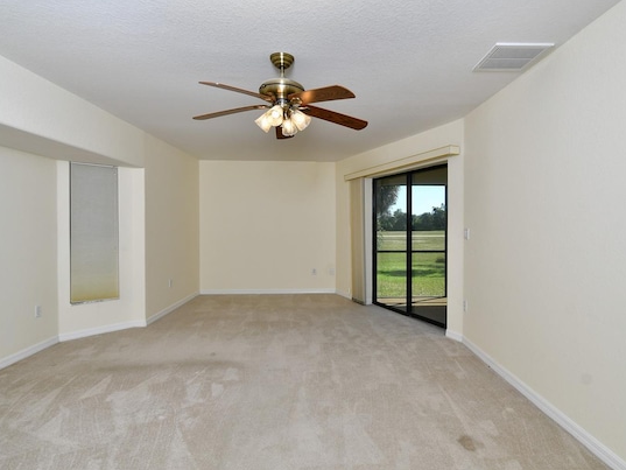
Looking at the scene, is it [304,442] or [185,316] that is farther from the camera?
[185,316]

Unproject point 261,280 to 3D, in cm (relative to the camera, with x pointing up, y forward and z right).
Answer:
(-87, 658, -96)

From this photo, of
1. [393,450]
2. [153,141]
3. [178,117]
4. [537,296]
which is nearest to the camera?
[393,450]

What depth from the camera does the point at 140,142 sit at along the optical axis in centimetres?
449

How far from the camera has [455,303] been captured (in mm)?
3888

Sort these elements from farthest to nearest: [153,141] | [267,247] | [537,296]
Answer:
[267,247] → [153,141] → [537,296]

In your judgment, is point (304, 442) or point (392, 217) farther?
point (392, 217)

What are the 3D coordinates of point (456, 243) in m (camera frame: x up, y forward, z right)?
(-0.10, 3.87, 1.68)

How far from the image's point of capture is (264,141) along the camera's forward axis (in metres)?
4.87

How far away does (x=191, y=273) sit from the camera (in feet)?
20.4

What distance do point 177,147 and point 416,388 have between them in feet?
15.9

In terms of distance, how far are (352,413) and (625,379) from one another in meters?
1.61

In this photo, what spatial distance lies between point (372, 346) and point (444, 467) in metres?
1.86

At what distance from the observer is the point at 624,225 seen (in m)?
1.71

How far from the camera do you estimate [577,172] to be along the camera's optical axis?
2028mm

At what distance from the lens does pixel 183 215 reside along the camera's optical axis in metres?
5.86

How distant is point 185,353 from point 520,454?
9.92 ft

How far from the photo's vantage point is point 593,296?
191 cm

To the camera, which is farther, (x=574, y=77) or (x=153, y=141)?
(x=153, y=141)

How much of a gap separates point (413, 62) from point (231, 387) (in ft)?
9.42

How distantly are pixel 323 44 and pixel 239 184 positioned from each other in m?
4.63

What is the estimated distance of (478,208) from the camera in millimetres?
3383

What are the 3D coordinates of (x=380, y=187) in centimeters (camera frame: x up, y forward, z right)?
(79, 557, 113)
